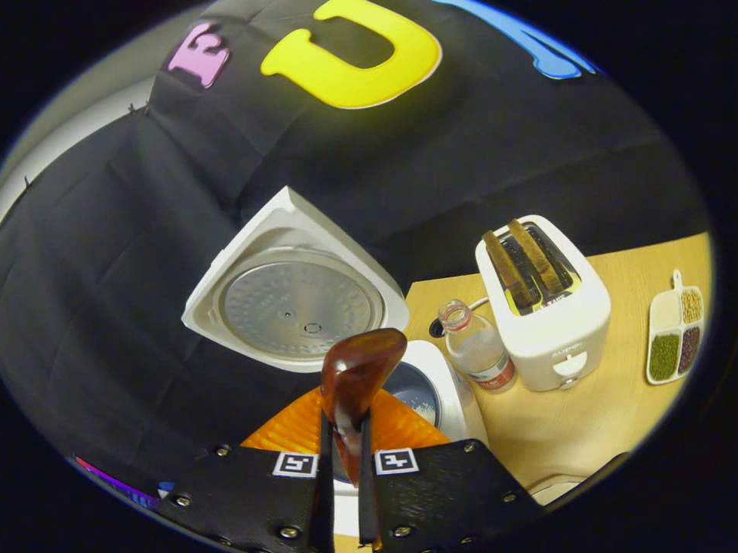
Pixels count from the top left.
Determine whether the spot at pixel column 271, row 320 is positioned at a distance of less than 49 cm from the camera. yes
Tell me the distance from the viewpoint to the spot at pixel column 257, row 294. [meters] around 0.251 m
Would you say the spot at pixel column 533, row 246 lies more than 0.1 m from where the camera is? yes
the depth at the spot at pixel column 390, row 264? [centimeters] around 64.1 cm
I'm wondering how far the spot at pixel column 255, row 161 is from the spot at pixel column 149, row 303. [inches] around 28.4 in
